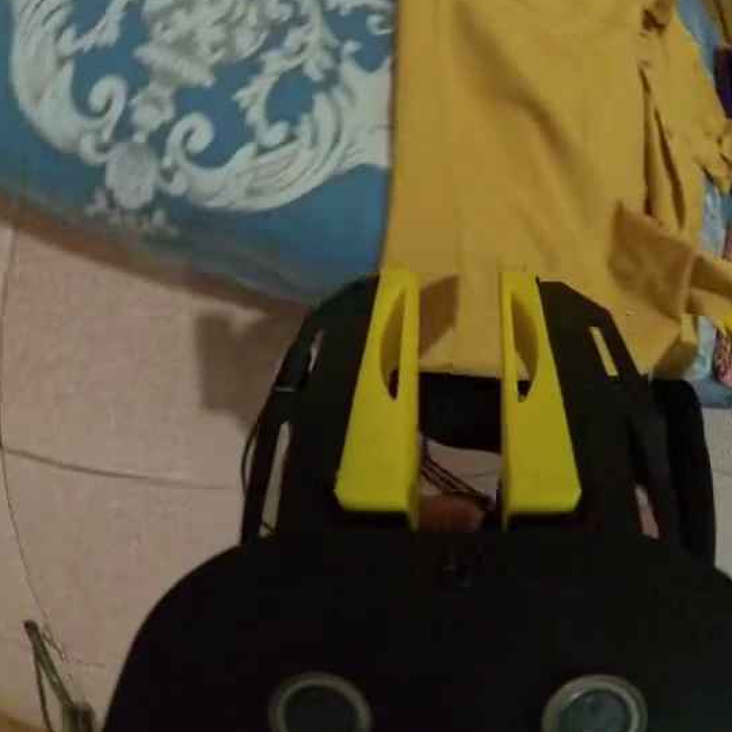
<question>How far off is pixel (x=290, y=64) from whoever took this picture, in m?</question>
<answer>about 0.185 metres</answer>
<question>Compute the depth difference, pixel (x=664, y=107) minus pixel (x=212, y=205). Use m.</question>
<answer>about 0.164 metres</answer>
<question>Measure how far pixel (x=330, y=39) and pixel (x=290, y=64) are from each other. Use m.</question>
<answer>about 0.036 metres</answer>
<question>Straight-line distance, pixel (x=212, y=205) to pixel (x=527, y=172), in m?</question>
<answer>about 0.251 metres</answer>
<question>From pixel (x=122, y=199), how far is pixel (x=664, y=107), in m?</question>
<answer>about 0.683 metres</answer>
